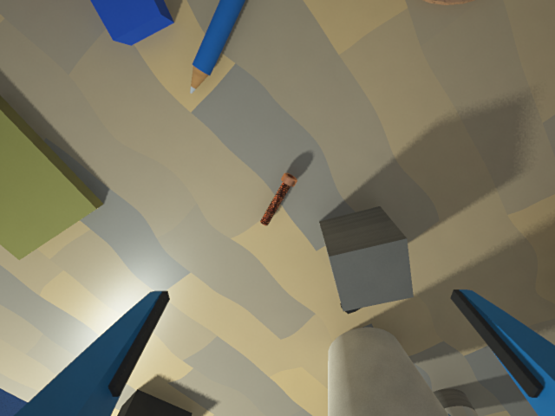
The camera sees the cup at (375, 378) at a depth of 170 mm.
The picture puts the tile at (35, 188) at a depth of 160 mm.
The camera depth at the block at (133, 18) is 116 mm.
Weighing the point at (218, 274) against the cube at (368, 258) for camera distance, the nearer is the cube at (368, 258).
